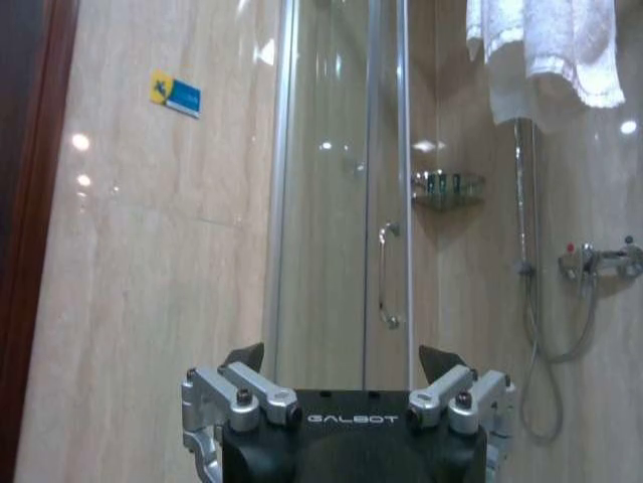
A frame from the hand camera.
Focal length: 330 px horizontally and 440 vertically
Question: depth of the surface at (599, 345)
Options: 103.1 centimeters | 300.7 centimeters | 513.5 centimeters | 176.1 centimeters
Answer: 103.1 centimeters

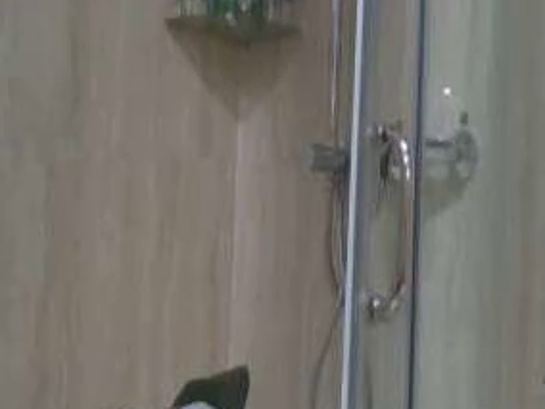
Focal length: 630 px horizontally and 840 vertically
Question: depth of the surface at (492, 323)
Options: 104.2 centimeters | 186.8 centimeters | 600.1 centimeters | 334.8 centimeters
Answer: 104.2 centimeters

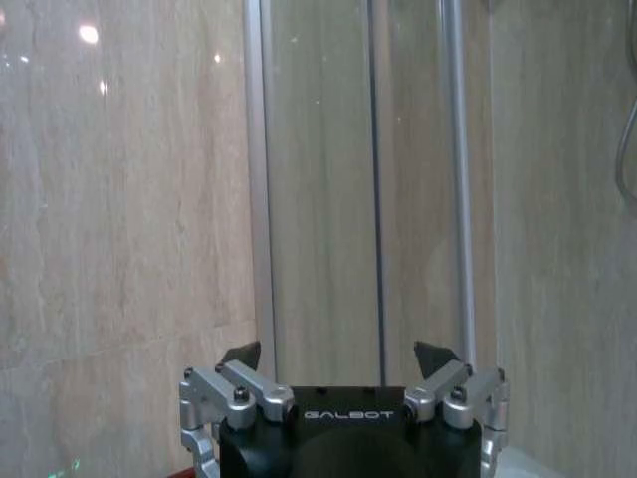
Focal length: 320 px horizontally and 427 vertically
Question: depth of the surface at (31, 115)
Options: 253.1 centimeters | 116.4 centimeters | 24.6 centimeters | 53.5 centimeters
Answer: 53.5 centimeters

